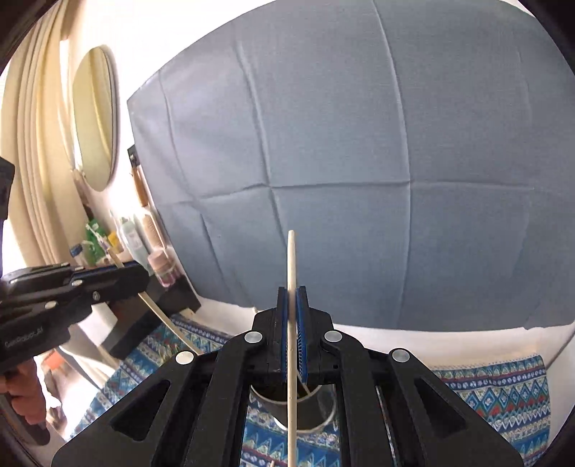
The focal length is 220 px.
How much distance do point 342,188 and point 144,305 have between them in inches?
23.93

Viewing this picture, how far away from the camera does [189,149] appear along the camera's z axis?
374mm

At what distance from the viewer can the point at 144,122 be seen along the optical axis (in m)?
0.387

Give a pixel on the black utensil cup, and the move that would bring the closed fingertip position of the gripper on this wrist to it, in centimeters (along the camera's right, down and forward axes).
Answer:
[316,406], offset (3.3, 16.4, 7.8)

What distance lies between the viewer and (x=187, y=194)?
43.7 centimetres

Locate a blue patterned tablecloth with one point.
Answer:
[495, 392]

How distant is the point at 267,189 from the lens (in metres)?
0.346

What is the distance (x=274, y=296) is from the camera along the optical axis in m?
0.481

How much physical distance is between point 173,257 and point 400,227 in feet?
1.967

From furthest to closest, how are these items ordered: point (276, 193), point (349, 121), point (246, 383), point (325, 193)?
point (276, 193), point (325, 193), point (349, 121), point (246, 383)

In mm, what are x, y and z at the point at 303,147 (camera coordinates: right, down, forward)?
(23, -128, 289)

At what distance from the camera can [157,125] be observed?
14.80 inches

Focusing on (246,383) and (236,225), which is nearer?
(246,383)

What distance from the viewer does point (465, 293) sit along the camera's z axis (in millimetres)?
280

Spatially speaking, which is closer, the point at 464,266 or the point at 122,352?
the point at 464,266

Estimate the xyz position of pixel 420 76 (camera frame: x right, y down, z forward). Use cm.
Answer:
(16.1, -19.7, 17.4)

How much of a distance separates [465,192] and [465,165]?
3.6cm

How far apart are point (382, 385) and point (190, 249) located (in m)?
0.557

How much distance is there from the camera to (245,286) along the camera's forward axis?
51.0cm
